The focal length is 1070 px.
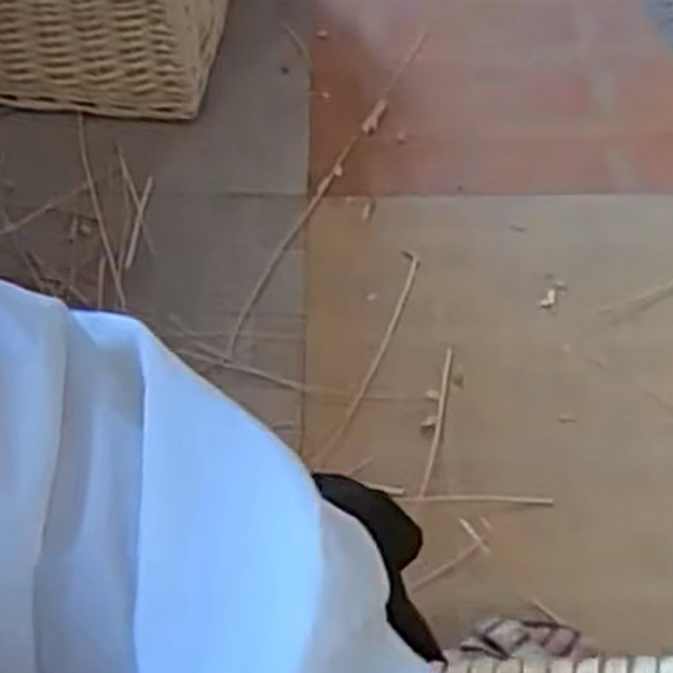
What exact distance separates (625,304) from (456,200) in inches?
9.95

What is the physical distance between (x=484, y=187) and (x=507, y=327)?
0.239 meters

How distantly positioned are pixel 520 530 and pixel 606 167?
58.8 centimetres

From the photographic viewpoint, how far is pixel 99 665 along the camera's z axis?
12.49 inches

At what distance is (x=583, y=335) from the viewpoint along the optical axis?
1198mm

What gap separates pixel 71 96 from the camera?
56.02 inches

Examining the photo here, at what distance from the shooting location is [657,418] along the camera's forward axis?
1.132m

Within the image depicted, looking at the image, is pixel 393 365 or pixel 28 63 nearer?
pixel 393 365

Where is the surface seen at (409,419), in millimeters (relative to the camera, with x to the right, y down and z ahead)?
(77, 87, 1119)

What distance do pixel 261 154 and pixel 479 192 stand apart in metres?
0.292

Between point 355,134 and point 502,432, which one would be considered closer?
point 502,432

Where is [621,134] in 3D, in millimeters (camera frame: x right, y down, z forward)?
(384, -273, 1439)

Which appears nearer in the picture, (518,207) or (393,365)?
(393,365)

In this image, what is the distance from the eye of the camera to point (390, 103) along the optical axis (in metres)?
1.448

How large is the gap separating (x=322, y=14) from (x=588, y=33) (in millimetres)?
392

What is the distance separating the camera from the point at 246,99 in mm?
1490

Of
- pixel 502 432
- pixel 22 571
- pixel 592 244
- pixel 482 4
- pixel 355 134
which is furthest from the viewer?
pixel 482 4

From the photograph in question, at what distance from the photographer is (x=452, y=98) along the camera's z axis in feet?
4.772

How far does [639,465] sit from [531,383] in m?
0.142

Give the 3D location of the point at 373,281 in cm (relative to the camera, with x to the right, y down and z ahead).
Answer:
(4.4, -6.5, 125.8)

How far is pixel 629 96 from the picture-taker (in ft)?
4.867

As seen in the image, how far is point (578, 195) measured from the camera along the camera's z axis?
4.438 feet

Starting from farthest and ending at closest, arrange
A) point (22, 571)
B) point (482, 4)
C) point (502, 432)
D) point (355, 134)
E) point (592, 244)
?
point (482, 4), point (355, 134), point (592, 244), point (502, 432), point (22, 571)
